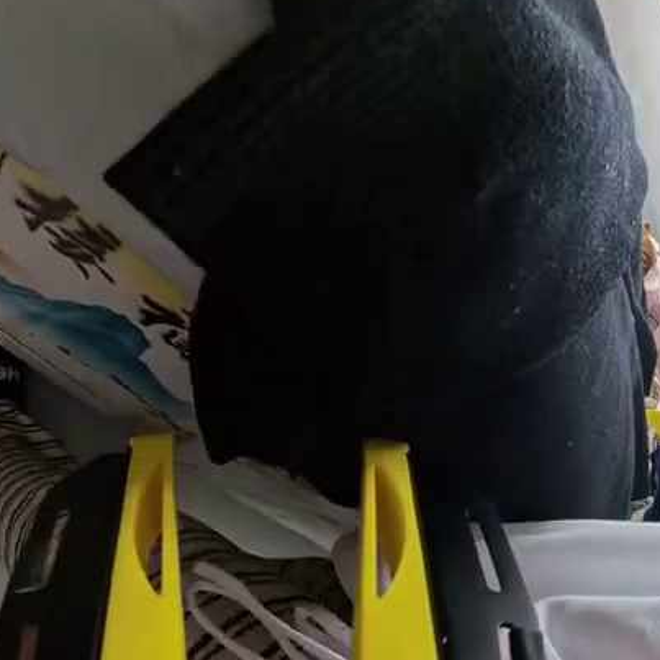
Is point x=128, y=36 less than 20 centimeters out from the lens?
Yes.
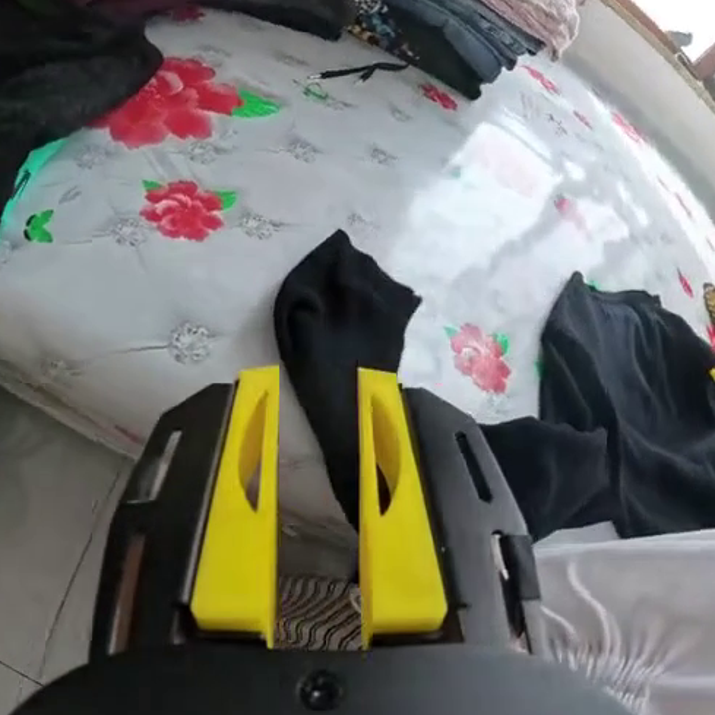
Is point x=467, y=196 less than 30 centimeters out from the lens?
No.
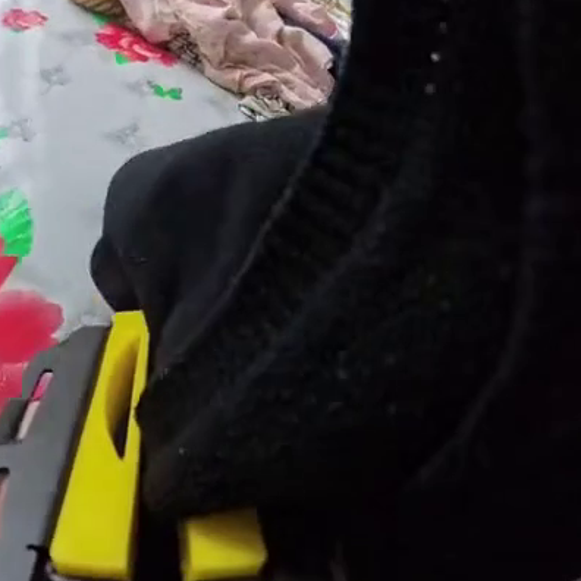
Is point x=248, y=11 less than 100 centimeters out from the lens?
Yes.
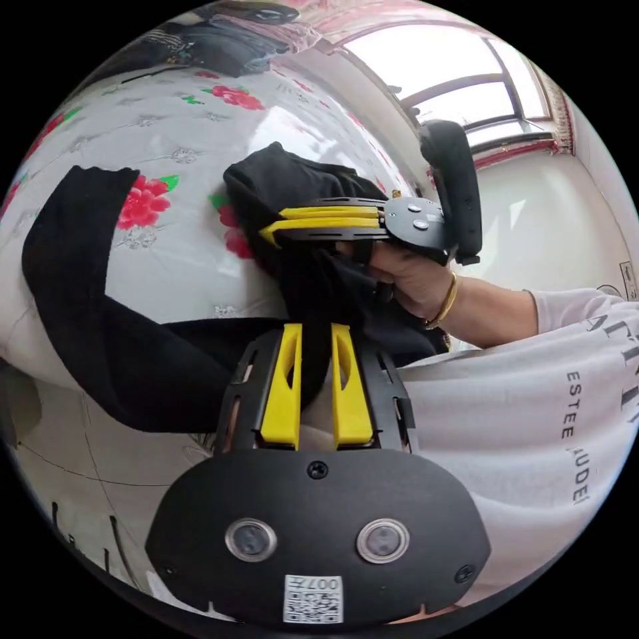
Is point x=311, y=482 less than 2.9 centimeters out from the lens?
No.
